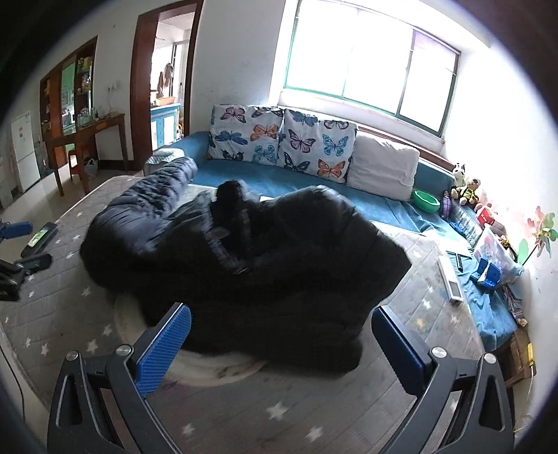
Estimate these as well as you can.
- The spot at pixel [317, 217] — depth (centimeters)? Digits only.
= 19.5
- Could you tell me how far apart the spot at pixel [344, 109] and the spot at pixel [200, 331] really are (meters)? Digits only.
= 2.359
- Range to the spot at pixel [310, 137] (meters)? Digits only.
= 1.302
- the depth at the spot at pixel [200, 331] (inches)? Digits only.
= 8.7
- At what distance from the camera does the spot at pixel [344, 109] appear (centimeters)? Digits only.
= 189.5
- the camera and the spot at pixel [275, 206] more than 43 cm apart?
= No.
